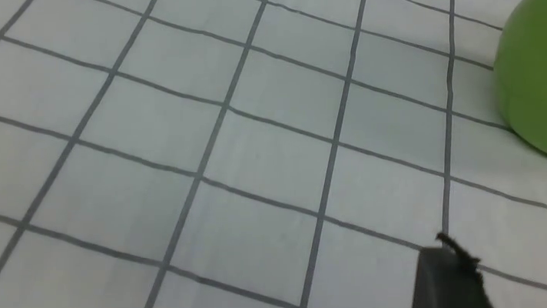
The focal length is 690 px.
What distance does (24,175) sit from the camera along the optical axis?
0.795ft

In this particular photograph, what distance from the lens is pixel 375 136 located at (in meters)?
0.295

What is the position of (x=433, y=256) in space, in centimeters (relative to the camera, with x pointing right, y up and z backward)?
(2.5, -1.6, -10.9)

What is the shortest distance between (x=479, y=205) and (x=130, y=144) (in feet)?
0.461

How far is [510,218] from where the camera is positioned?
0.925 ft

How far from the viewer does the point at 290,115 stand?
0.956ft

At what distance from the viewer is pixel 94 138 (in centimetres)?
26.0

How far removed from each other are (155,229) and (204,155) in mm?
39

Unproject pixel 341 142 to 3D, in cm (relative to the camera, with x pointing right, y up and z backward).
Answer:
(2.8, 0.5, -28.8)

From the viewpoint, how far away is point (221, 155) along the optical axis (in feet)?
0.881

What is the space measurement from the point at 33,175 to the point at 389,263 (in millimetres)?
131

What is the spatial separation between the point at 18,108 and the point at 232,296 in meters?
0.109

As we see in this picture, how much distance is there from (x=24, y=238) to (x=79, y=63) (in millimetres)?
85

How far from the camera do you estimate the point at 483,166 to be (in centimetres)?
29.8

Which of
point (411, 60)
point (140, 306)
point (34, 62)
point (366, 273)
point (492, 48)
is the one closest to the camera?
point (140, 306)

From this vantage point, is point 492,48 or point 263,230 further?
point 492,48

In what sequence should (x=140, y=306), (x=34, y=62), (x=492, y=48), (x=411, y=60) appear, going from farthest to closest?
(x=492, y=48) > (x=411, y=60) > (x=34, y=62) > (x=140, y=306)

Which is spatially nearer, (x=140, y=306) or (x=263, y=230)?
(x=140, y=306)

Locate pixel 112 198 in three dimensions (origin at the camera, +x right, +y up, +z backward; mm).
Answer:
(-57, -16, -244)

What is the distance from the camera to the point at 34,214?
0.233 m

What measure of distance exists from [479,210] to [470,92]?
7.2cm

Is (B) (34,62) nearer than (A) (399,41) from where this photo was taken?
Yes

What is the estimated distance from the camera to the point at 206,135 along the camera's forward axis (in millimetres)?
273
